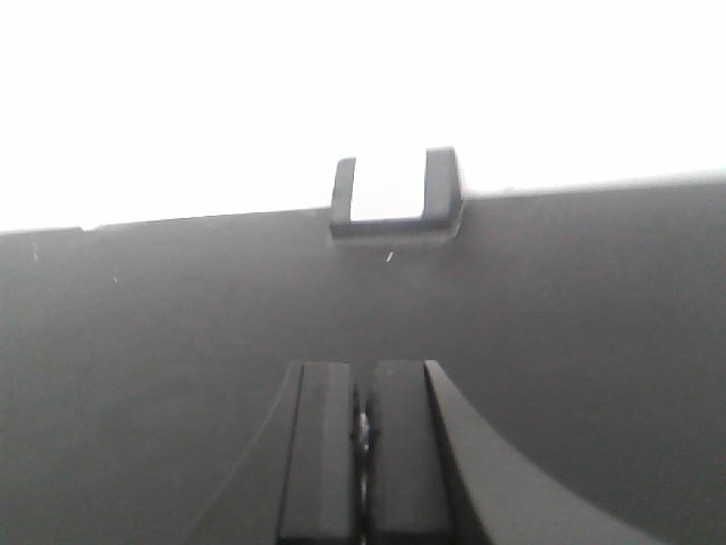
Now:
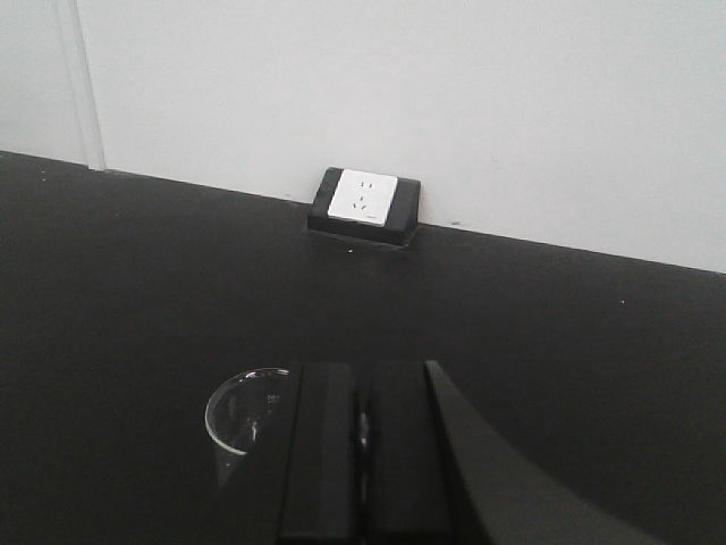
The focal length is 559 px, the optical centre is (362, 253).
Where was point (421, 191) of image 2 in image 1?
[457, 159]
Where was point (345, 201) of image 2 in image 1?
[367, 195]
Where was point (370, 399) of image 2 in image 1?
on the gripper
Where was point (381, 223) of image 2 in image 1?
[419, 211]
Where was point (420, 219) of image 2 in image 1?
[463, 195]
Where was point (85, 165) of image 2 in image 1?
[78, 227]
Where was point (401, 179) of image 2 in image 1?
[430, 150]
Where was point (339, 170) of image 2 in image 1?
[352, 160]
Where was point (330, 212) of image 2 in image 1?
[353, 214]
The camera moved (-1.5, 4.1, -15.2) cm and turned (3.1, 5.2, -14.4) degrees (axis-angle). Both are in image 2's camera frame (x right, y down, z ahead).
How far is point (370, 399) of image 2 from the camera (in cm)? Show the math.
In image 1: it moves with the camera, so can't triangulate
Depth by eye ≈ 10.2 cm
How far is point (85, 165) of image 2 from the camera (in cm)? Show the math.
In image 1: (78, 227)
Lens distortion: small
Corrected for the turn = (78, 227) rotated by (-3.1, -5.2, 14.4) degrees = (26, 177)
Shift in x = 26 - 85 = -59 px
Pixels from centre = 26 - 362 = -336 px
Depth = (focal length * move right - pixels from centre * move ahead) / shift = (559 * (-1.5) - (-336) * (-15.2)) / (-59) = (-838.5 - 5107.2) / (-59) = -5945.7 / (-59) = 100.8 cm
